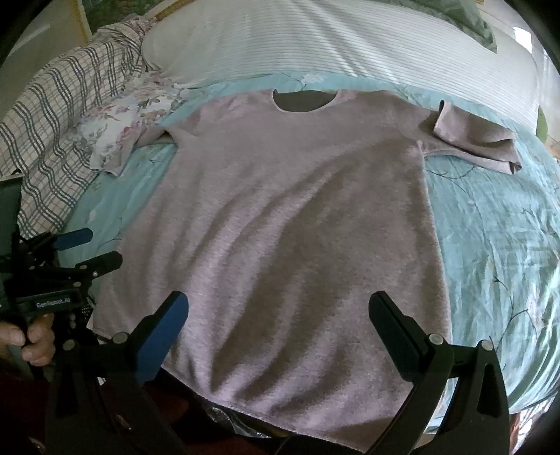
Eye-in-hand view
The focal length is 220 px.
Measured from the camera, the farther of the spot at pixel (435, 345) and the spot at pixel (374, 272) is the spot at pixel (374, 272).
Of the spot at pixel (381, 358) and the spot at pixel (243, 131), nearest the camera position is the spot at pixel (381, 358).
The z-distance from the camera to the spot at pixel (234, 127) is 0.43 meters.
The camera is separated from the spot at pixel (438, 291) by 0.15 meters.
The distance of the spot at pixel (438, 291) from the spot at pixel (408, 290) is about 0.03 meters.
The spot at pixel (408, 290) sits 0.16 meters from the camera.
